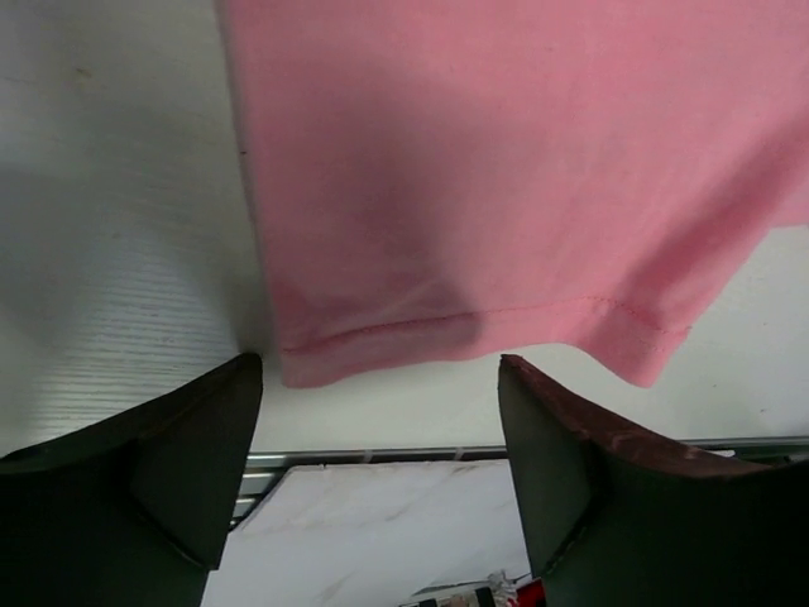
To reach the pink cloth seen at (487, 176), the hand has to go right.
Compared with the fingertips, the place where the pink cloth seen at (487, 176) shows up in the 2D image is higher.
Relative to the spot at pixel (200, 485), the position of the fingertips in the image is higher.
